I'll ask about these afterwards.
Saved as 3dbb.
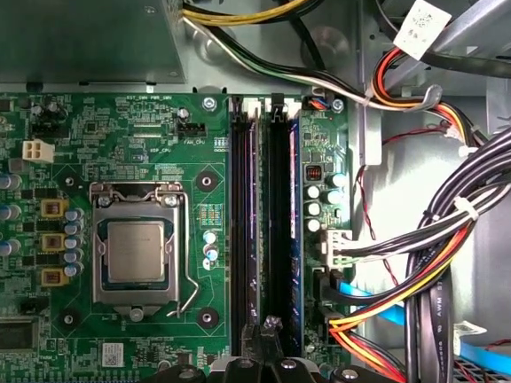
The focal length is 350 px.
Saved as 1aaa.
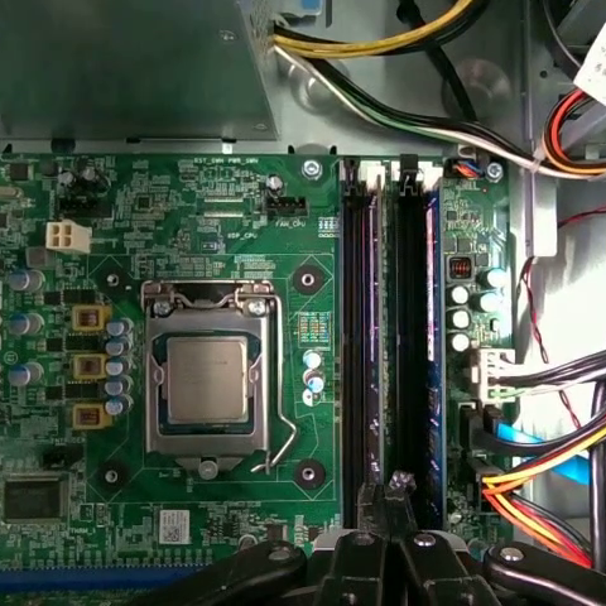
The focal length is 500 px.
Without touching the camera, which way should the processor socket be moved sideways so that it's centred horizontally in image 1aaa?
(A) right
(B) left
A
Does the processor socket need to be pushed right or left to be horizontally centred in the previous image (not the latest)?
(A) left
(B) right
B
